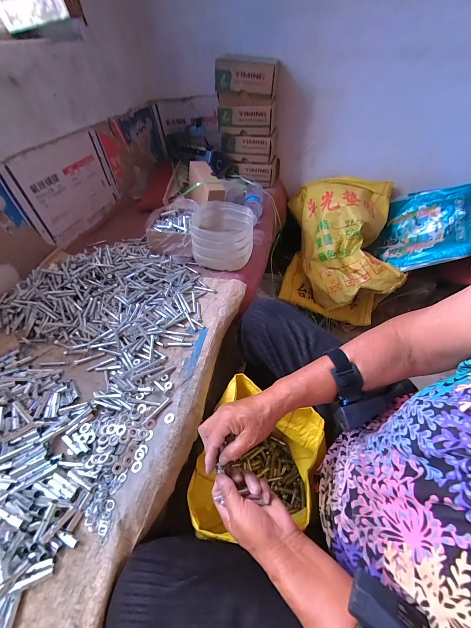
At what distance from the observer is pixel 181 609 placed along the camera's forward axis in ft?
0.869

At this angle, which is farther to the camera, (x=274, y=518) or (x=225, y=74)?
(x=225, y=74)

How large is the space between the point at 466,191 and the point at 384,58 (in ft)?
1.581

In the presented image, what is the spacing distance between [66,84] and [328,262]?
91.9 cm

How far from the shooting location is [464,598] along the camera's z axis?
0.187m

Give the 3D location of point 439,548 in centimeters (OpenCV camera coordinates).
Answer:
(17.8, 20.4, 22.1)

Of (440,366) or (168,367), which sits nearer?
(440,366)

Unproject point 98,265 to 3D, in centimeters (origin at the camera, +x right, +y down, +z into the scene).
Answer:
(-33.1, -11.6, 61.4)

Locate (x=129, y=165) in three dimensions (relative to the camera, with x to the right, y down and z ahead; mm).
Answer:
(-385, -536, 918)

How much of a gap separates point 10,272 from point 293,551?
77.7 centimetres

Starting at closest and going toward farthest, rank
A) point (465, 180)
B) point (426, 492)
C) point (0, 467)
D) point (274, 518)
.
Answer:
point (426, 492) → point (274, 518) → point (0, 467) → point (465, 180)

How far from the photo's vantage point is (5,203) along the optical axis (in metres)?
0.574

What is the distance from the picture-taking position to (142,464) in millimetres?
375

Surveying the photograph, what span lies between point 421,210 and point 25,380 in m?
1.244

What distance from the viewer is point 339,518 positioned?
327 millimetres

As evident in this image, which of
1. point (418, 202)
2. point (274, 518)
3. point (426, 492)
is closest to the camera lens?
point (426, 492)

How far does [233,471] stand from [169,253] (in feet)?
1.731

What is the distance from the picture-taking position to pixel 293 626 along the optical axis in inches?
10.53

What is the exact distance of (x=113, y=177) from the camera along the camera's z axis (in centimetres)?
85.3

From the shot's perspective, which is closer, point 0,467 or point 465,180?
point 0,467

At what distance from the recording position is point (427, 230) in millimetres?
875

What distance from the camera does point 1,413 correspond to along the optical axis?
1.344 feet

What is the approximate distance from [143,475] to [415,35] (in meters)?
1.090
